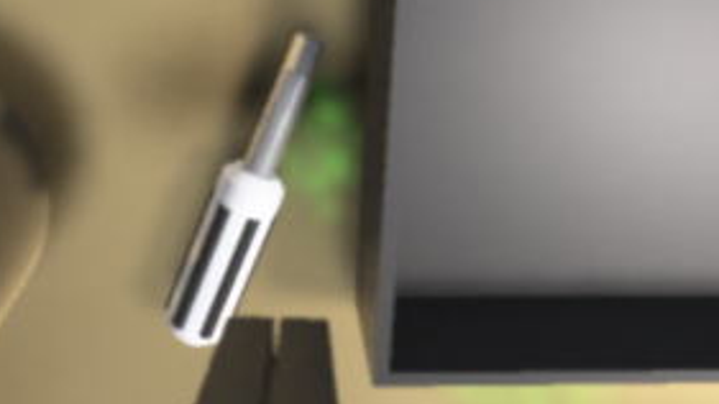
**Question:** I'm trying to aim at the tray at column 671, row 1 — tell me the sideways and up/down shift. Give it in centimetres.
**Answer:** right: 10.3cm, up: 4.6cm

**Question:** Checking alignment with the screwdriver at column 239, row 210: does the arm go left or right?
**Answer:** left

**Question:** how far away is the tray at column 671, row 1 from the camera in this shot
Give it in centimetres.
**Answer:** 20.6cm

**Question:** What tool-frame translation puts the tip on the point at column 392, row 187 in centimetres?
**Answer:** right: 2.4cm, up: 1.3cm, forward: 4.5cm

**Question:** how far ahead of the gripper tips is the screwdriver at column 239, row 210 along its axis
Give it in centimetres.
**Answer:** 6.2cm

